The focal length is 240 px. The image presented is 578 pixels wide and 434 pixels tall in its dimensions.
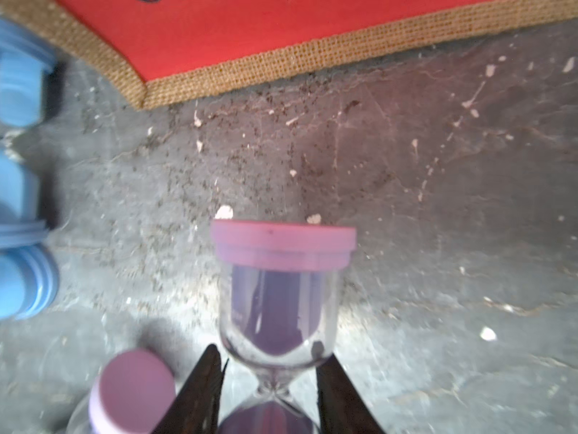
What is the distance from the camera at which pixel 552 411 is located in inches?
5.72

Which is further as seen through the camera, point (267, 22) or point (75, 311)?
point (75, 311)

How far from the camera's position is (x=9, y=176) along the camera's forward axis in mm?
118

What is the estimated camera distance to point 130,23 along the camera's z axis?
100 mm

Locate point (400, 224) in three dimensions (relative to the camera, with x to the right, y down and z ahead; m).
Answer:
(0.061, 0.004, 0.138)

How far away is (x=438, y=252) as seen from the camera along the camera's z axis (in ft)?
0.456

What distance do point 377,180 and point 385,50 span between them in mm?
60

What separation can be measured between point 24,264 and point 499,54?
10.91 inches

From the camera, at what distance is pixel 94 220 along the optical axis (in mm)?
140

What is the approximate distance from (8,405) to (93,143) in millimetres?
176

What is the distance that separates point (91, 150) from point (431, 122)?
19.2 cm

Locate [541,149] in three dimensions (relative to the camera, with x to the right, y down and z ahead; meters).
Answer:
(0.130, -0.032, 0.134)

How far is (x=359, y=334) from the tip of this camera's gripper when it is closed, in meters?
0.068

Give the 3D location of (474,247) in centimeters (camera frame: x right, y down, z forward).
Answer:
(10.1, 1.6, 13.8)

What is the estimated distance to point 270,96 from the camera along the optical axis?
13.3cm

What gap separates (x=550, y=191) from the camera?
13.6cm

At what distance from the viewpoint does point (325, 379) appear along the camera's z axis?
0.067 metres

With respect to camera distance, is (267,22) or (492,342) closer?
(267,22)

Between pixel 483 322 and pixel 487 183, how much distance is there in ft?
0.234

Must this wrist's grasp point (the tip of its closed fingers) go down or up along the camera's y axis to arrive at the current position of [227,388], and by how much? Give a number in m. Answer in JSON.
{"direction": "down", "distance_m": 0.045}

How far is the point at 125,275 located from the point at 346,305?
0.439ft

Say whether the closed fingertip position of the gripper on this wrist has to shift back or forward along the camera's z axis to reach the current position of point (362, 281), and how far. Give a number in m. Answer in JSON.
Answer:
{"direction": "forward", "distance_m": 0.046}

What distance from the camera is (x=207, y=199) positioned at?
5.43 inches

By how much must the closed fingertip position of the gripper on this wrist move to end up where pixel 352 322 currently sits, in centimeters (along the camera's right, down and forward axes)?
(4.1, 0.6, 4.8)
